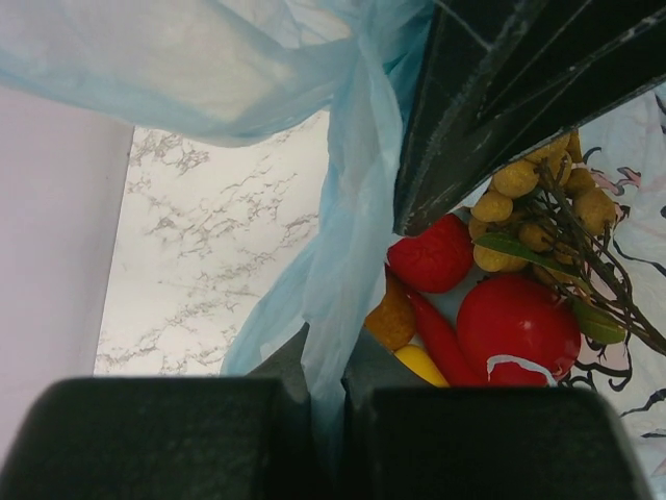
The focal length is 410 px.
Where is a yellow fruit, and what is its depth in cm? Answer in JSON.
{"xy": [493, 207], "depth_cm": 26.3}
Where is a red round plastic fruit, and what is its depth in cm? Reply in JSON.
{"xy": [510, 315], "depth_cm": 27.8}
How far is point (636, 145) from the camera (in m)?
0.28
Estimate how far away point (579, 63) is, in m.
0.07
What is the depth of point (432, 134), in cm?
7.8
